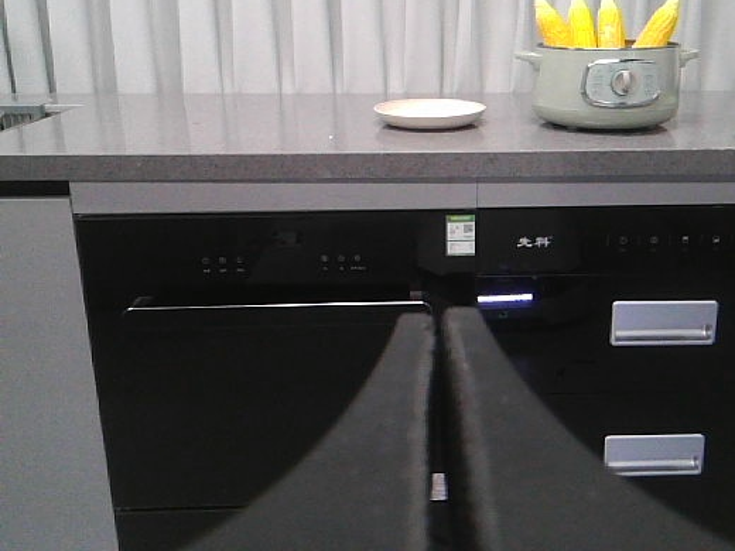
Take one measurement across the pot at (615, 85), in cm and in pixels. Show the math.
Actual size ~ 22.4 cm
Endpoints: (535, 87), (679, 85)
Size in pixels = sqrt((679 - 535)**2 + (87 - 85)**2) = 144 px
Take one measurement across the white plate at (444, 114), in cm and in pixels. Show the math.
Actual size ~ 17.0 cm
Endpoints: (378, 114), (481, 114)
Size in pixels = 481 - 378 = 103 px
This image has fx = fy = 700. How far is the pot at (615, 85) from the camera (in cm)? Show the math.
Distance from the camera = focal length * actual size / size in pixels = 700 * 22.4 / 144 = 108.9 cm
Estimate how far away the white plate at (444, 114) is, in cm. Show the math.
Distance from the camera = focal length * actual size / size in pixels = 700 * 17.0 / 103 = 115.5 cm
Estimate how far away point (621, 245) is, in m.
1.05
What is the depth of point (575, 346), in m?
1.09
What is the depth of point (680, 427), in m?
1.14
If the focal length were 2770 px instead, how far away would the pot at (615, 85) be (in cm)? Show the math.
Distance from the camera = focal length * actual size / size in pixels = 2770 * 22.4 / 144 = 430.9 cm
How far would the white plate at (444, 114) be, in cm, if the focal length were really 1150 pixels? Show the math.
Distance from the camera = focal length * actual size / size in pixels = 1150 * 17.0 / 103 = 189.8 cm
